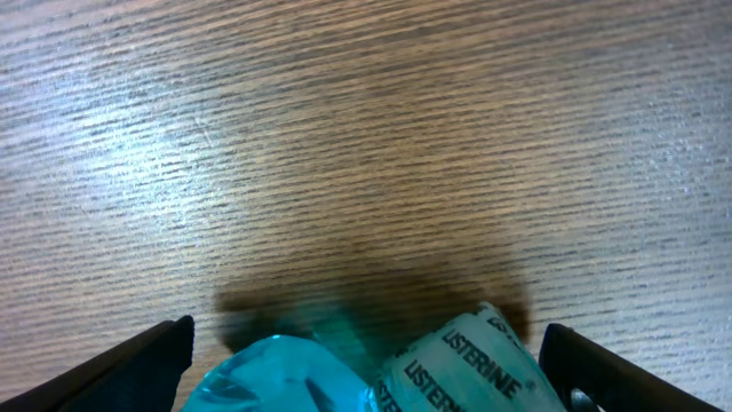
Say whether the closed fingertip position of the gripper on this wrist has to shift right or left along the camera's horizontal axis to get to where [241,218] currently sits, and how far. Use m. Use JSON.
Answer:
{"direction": "left", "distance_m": 0.033}

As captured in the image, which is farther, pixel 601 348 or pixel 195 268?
pixel 195 268

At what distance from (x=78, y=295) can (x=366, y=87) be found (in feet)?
0.340

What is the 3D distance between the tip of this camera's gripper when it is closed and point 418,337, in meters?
0.019

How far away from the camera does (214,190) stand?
0.327 ft

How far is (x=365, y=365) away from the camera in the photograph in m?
0.108

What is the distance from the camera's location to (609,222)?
95 mm

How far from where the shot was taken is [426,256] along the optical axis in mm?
100

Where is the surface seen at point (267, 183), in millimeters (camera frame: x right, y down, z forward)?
(-25, -6, 98)

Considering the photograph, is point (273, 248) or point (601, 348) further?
point (273, 248)

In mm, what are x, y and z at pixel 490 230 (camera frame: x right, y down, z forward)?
(34, 7, 97)

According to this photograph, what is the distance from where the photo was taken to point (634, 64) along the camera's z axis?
0.286ft

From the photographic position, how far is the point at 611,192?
0.093 meters

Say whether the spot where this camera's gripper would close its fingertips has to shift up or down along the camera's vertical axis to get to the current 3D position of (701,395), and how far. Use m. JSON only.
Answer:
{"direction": "down", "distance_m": 0.018}

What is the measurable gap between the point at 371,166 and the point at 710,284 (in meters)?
0.095

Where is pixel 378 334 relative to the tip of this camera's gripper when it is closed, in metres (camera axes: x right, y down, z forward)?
(0.005, 0.002, 0.011)

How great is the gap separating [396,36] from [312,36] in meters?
0.020

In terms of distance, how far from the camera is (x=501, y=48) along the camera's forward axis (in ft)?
0.289

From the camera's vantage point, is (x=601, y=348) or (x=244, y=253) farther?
(x=244, y=253)

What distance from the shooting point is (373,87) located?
0.092 metres

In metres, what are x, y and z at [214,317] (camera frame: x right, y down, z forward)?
(-0.043, 0.033, 0.108)

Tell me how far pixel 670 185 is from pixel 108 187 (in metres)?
0.148

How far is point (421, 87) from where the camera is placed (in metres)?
0.091

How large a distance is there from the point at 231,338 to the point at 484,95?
0.097 m
